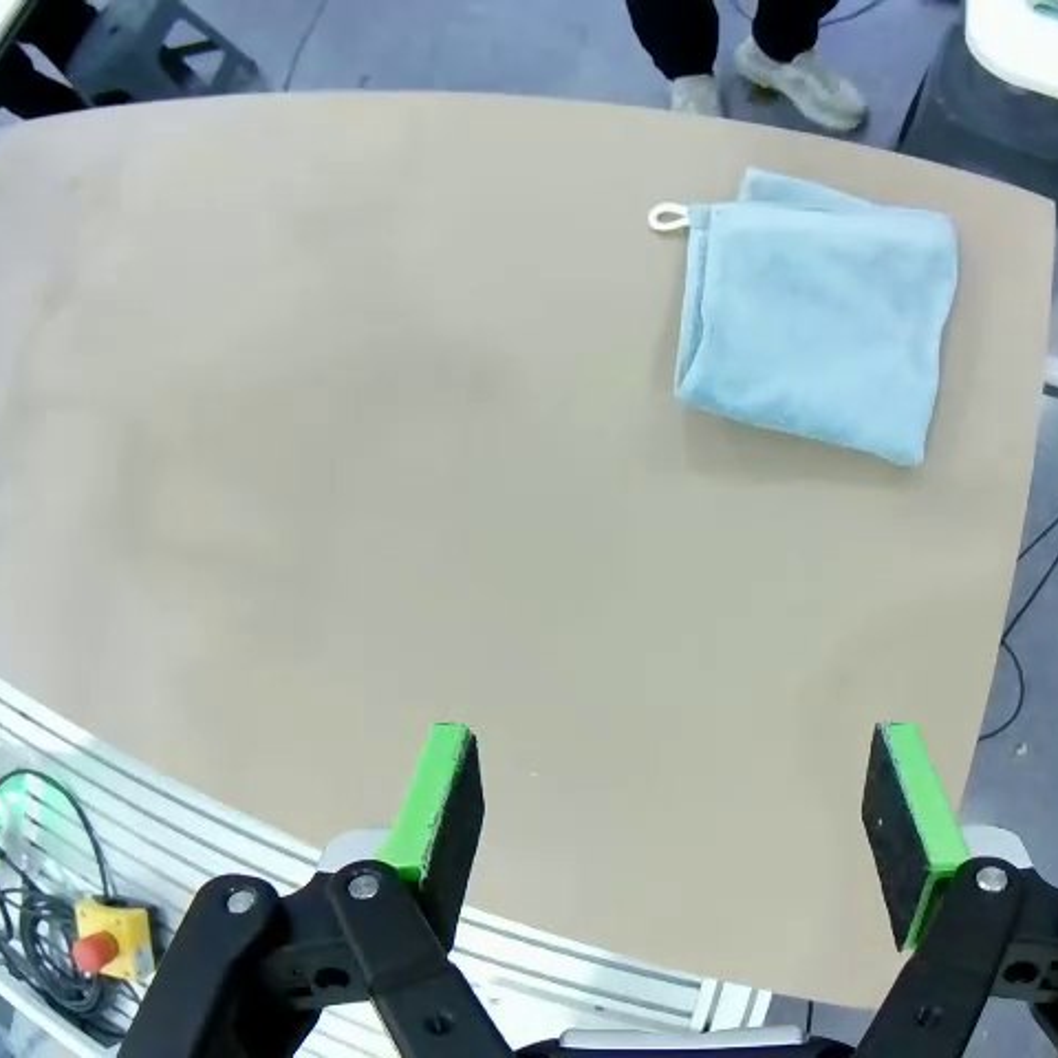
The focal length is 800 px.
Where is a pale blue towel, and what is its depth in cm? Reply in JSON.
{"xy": [818, 292], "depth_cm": 50.3}
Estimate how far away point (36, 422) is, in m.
0.59
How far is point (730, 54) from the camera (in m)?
1.54
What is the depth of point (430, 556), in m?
0.53
